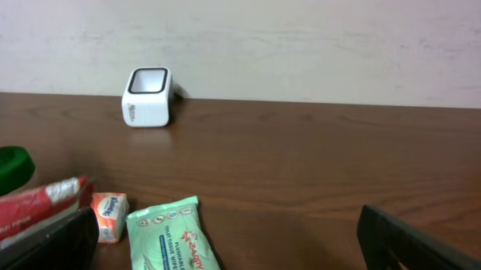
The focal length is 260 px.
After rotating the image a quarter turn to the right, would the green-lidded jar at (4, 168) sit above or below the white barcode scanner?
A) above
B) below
A
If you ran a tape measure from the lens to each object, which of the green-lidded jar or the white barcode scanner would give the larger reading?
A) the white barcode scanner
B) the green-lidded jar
A
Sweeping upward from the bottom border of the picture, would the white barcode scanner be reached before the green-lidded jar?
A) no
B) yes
A
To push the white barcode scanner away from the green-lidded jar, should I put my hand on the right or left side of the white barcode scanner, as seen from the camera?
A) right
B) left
B
